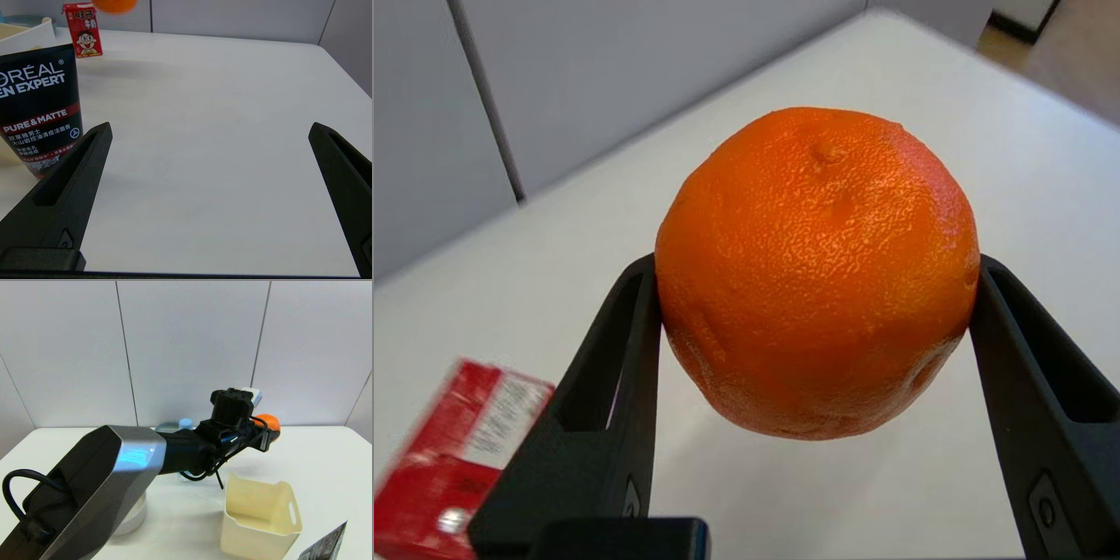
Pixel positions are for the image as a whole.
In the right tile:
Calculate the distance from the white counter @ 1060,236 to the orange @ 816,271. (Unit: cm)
around 33.1 cm
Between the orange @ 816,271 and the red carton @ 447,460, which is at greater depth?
the red carton
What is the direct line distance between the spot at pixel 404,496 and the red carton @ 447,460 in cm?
around 1.2 cm
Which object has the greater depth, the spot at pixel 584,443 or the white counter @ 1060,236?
the white counter @ 1060,236
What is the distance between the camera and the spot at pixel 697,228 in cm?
around 9.7 cm
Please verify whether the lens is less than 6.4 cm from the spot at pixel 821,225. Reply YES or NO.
NO
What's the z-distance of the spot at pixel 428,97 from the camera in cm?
around 23.5 cm
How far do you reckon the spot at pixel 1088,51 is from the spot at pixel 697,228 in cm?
around 236.2 cm
